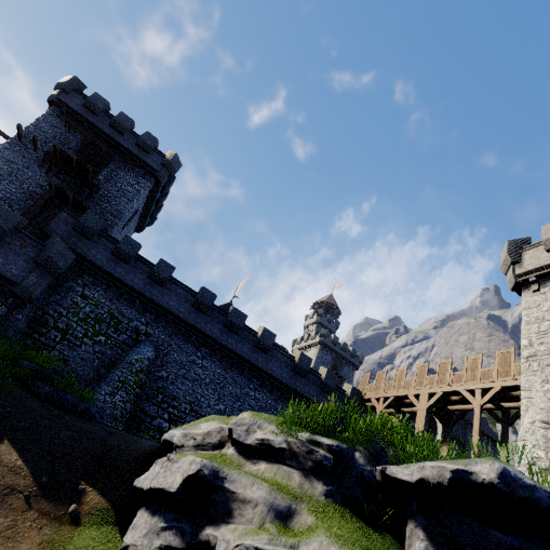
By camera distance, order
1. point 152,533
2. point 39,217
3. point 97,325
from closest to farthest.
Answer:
1. point 152,533
2. point 97,325
3. point 39,217

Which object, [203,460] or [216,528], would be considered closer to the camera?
[216,528]

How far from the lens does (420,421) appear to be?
24.5 meters

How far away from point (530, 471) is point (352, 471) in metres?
3.49

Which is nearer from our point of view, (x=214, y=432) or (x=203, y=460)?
(x=203, y=460)

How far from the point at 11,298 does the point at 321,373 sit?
23.7 metres

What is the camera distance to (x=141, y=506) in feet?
27.0

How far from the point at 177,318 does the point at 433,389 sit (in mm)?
19483

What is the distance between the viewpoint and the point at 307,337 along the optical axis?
73490 mm

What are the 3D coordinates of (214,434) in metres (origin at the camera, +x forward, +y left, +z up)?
(9.06, 1.69, -4.42)

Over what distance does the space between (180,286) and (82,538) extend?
18681 mm

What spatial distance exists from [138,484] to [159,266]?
744 inches

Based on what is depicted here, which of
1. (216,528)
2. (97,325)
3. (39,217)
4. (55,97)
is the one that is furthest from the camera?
(55,97)

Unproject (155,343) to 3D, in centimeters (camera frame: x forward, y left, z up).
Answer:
(2417, 878, -502)

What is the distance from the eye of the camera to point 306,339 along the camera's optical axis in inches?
2889

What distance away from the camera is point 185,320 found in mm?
25447

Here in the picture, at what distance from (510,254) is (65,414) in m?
26.0

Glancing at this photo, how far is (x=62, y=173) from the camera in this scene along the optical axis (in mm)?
27088

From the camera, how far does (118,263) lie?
2447cm

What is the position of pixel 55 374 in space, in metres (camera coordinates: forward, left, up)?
(16.64, 11.34, -5.16)

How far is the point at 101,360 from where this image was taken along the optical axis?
21876 millimetres

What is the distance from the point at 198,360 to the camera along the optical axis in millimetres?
25386

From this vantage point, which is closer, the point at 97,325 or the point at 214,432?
the point at 214,432
